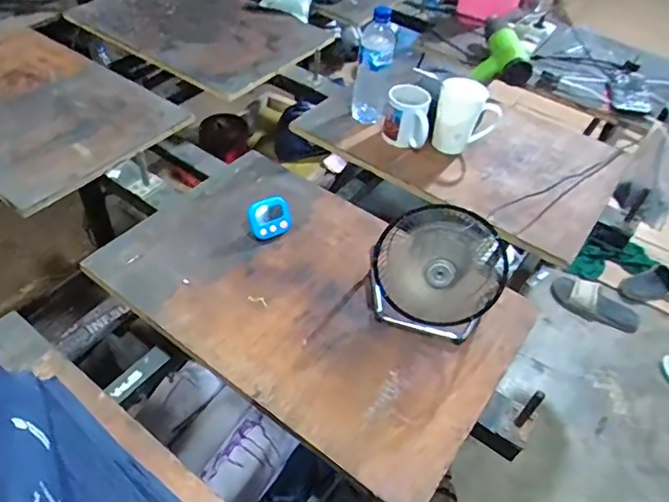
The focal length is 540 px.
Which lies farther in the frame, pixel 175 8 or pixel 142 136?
pixel 175 8

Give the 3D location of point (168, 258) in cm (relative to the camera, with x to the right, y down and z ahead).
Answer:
(-26.2, 1.2, 84.2)

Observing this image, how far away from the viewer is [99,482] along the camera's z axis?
570 mm

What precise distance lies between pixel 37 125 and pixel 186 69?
0.39 meters

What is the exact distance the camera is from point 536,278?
6.922 ft

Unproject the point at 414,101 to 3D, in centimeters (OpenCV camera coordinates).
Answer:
(15.8, -29.5, 107.9)

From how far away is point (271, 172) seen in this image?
96.1 centimetres

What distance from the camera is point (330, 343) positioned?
0.75 metres

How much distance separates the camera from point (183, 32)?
1385 mm

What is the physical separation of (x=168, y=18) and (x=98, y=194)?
627mm

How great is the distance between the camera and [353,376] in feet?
2.38

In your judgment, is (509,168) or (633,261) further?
(633,261)

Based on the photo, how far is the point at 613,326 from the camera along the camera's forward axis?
2077 mm

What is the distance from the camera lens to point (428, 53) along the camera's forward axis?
1494mm

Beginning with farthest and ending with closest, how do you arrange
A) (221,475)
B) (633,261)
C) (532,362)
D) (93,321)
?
1. (633,261)
2. (532,362)
3. (93,321)
4. (221,475)

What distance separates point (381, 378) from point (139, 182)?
571 millimetres

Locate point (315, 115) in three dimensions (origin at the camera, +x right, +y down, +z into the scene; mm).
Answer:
(-46, -324, 1295)

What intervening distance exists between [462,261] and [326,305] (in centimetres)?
20.3

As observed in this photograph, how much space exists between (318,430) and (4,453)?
0.35 m

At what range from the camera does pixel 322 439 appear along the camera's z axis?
66.2 cm

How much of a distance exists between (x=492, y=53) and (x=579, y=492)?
50.22 inches

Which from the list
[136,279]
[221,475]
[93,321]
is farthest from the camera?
[93,321]

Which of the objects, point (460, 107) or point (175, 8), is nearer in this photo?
point (460, 107)
